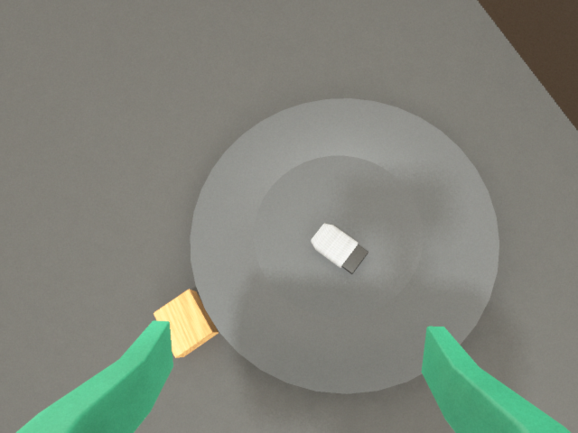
Relative to the camera, the plate at (x=370, y=200) sits at a depth of 27.8 cm.
From where the picture was taken, pixel (x=300, y=346) is about 24.5 cm away.
The segment joining the plate at (x=370, y=200) and pixel (x=292, y=395) has a length of 14.9 cm.
